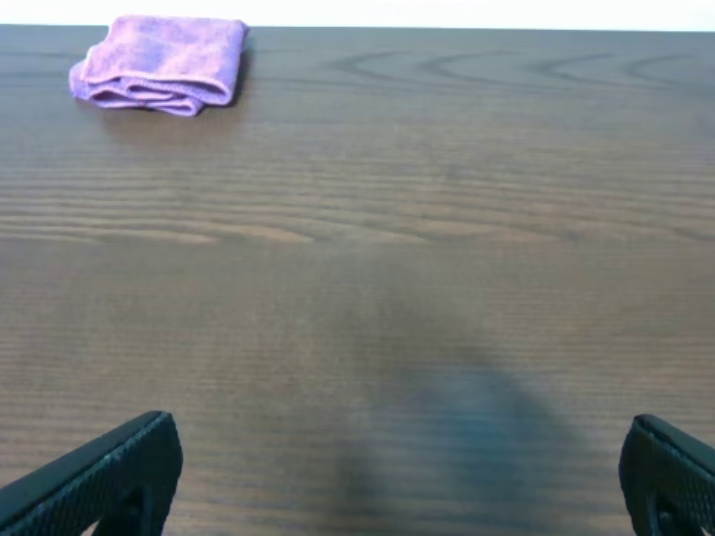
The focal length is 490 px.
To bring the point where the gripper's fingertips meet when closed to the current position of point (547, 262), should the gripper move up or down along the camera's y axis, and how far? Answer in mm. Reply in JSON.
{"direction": "up", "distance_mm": 37}

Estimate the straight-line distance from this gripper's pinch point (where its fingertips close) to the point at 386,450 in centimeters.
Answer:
13.5

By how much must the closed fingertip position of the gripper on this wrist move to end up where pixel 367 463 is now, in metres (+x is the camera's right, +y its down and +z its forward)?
(-0.002, 0.054, 0.122)

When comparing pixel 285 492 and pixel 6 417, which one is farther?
pixel 6 417

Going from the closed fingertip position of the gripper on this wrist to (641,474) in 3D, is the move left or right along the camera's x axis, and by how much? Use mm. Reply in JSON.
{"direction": "right", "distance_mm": 45}

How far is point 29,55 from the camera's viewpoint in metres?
0.519

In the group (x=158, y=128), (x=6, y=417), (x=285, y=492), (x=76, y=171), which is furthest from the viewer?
(x=158, y=128)

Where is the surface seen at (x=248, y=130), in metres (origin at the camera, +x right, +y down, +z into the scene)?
(-0.089, -0.113, 0.407)

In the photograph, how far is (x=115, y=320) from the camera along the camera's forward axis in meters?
0.278

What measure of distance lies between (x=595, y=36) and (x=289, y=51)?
0.339 metres

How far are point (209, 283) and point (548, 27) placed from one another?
493 mm

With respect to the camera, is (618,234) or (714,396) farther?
(618,234)

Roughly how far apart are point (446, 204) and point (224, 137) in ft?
0.629

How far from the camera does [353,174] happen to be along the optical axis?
0.361 m

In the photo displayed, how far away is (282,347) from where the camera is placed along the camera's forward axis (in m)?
0.261

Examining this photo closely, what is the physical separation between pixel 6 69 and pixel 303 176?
354mm

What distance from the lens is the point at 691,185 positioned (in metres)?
0.339

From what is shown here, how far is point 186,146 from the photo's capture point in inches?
15.52

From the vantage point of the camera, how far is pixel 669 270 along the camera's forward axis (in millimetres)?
285

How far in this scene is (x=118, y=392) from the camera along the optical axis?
248mm

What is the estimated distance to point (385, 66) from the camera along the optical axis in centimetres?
48.0

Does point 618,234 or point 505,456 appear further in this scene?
point 618,234

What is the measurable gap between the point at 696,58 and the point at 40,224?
0.619 meters

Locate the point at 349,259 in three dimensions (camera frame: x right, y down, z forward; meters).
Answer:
(-0.004, -0.005, 0.302)

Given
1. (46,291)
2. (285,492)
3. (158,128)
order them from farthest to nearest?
(158,128)
(46,291)
(285,492)

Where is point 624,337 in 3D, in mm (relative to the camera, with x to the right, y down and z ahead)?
(147, 38, 254)

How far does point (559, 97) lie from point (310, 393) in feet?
1.171
